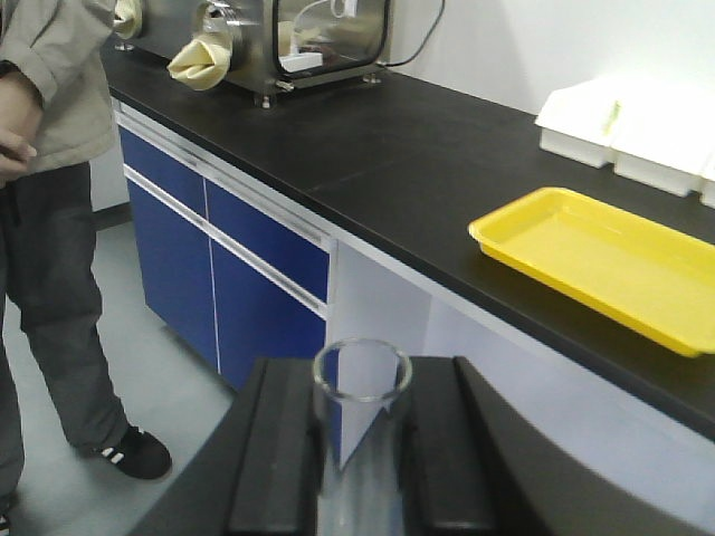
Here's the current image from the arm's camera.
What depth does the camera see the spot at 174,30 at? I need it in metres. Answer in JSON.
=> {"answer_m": 1.350}
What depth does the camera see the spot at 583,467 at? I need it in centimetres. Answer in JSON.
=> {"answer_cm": 7.9}
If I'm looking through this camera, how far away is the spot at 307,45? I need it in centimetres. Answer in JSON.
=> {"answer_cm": 144.3}
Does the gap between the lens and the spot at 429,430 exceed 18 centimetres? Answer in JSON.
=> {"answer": false}
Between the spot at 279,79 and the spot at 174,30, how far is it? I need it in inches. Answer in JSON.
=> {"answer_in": 13.3}
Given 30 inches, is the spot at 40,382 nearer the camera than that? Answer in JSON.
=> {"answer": false}
